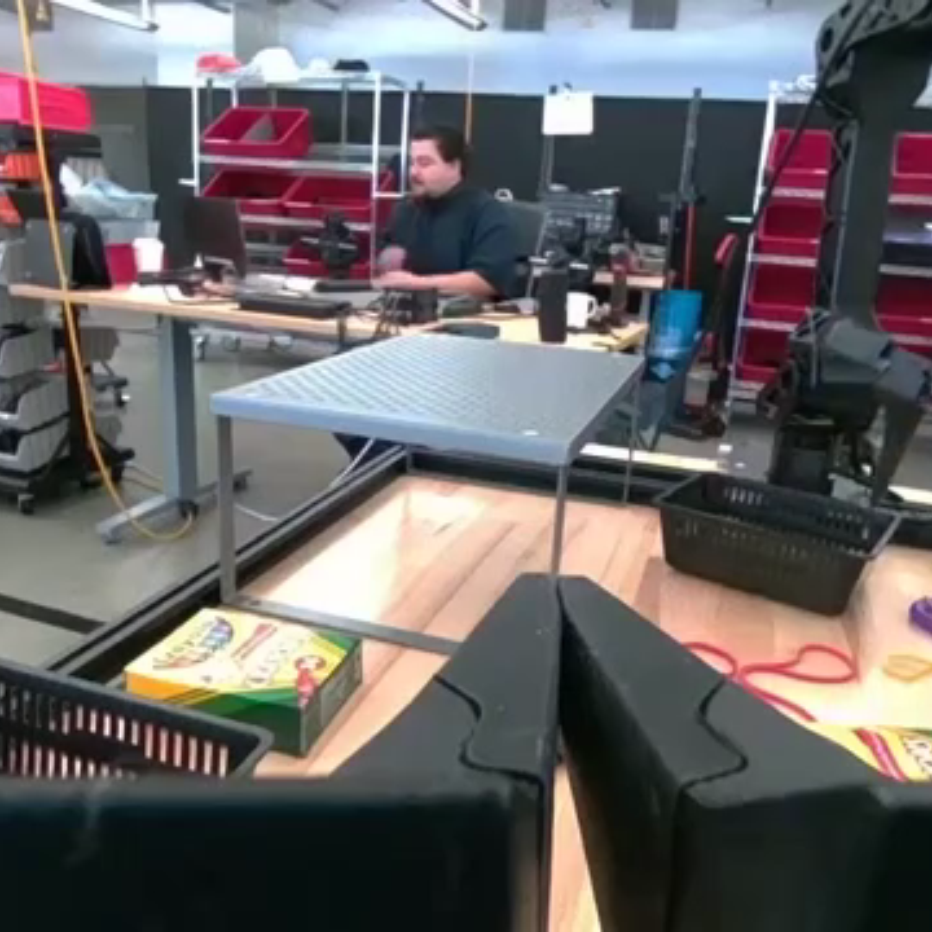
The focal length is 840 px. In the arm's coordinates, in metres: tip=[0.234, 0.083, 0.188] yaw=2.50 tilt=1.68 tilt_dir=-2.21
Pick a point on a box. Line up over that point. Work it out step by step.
Box: at (262, 671)
Spot straight below the gripper: below the picture
Gap right in the picture ≈ -0.113 m
Gap up in the picture ≈ 0.275 m
Picture right, in the arm's axes = (cos(yaw), sin(yaw)) = (cos(2.50), sin(2.50)) = (-0.801, 0.598)
Picture up, in the arm's axes = (-sin(yaw), cos(yaw)) = (-0.598, -0.801)
Move = gap right × picture right + gap up × picture up = -0.113 × (-0.801, 0.598) + 0.275 × (-0.598, -0.801) = (-0.074, -0.288) m
New position = tip + move = (0.234, 0.083) + (-0.074, -0.288) = (0.160, -0.205) m
Distance to move = √((-0.074)² + (-0.288)²) = 0.297 m
Lined up already (within 0.02 m)? 0.297 ≥ 0.02, so no
